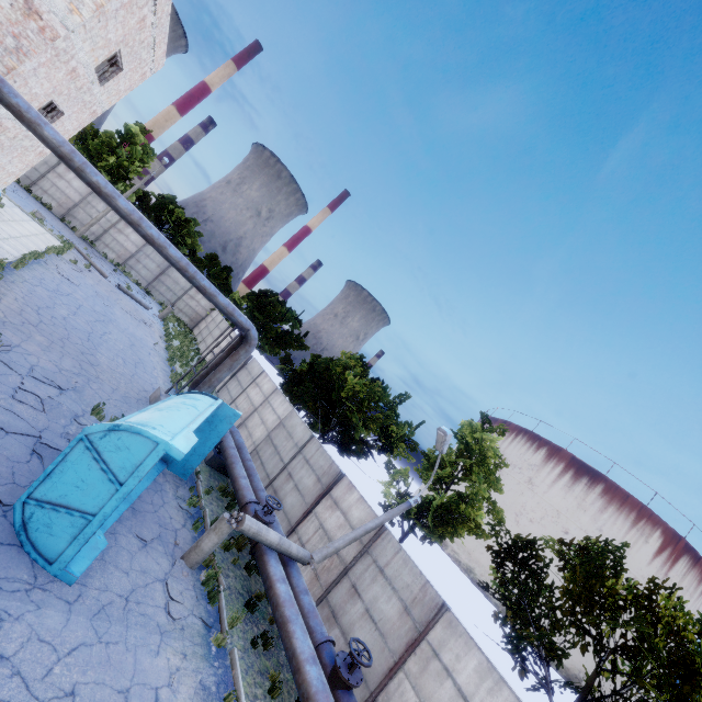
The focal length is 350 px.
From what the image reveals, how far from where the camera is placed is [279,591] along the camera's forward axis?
8734 mm

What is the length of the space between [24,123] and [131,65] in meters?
10.4

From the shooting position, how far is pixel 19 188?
2827 cm

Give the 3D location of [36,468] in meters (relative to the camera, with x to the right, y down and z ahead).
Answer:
(-6.71, 2.52, 7.50)

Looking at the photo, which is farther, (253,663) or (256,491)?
(256,491)

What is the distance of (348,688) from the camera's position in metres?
7.52

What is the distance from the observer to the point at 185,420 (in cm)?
828

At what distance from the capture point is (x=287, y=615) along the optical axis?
8.20m

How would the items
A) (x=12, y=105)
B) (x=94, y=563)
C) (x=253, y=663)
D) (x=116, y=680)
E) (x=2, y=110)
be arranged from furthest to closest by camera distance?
1. (x=2, y=110)
2. (x=12, y=105)
3. (x=253, y=663)
4. (x=94, y=563)
5. (x=116, y=680)

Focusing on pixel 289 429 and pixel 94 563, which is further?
pixel 289 429

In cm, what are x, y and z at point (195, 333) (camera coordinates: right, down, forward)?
(-1675, -183, 3788)

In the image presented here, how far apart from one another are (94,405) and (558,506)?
75.8 metres

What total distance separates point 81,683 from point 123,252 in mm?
37595

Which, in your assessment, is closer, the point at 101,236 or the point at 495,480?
the point at 495,480

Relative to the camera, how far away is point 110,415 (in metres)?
11.4

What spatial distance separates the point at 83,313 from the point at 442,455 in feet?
62.4

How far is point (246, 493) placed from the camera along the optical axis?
11.9 m

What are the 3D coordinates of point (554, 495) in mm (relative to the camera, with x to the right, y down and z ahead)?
(38114, 27019, 65750)

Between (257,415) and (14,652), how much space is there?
51.3 ft

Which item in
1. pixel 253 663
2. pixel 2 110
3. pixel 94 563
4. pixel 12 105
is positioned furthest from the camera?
pixel 2 110

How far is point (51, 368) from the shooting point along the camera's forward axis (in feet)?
36.2

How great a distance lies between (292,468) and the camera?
1568 centimetres

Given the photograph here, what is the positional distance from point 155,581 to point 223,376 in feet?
28.2
